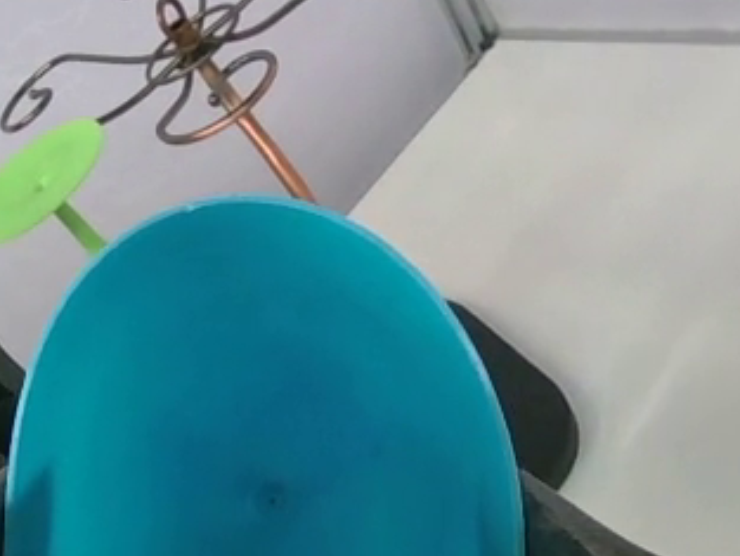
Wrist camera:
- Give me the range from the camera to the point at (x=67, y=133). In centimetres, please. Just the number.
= 42.8
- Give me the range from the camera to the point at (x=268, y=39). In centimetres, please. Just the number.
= 86.9
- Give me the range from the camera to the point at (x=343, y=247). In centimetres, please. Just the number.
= 12.6
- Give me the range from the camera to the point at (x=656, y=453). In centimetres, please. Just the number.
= 56.6
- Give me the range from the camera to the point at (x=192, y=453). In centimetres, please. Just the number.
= 11.9
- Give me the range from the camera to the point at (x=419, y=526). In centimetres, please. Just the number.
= 11.9
